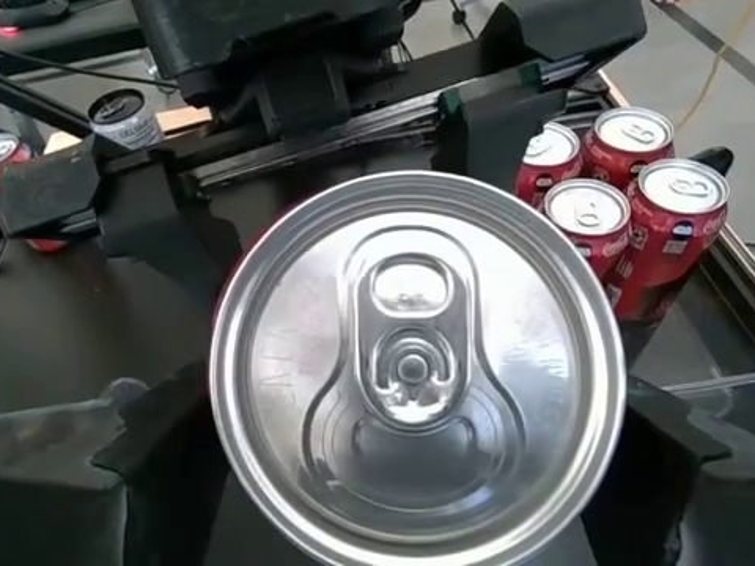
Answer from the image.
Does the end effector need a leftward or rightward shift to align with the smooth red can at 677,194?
right
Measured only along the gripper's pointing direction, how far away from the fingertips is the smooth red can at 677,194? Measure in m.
0.254 m
